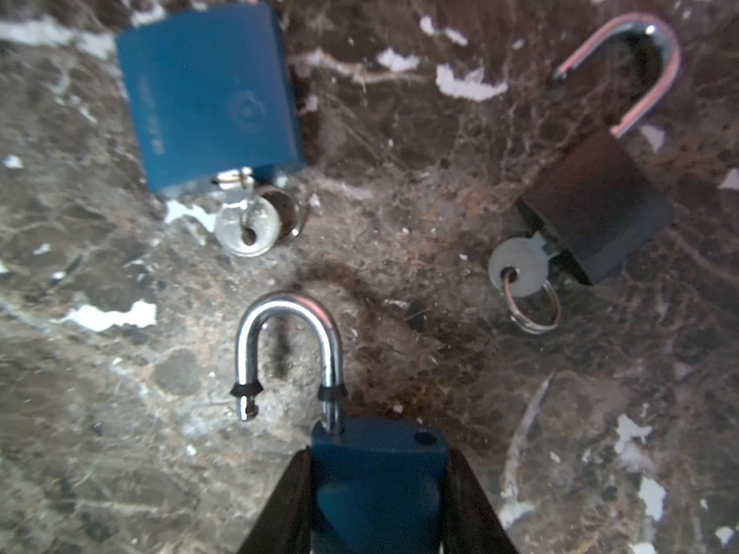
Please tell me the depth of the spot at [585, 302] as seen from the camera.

Approx. 0.100m.

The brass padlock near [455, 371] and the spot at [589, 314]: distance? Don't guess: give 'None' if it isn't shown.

None

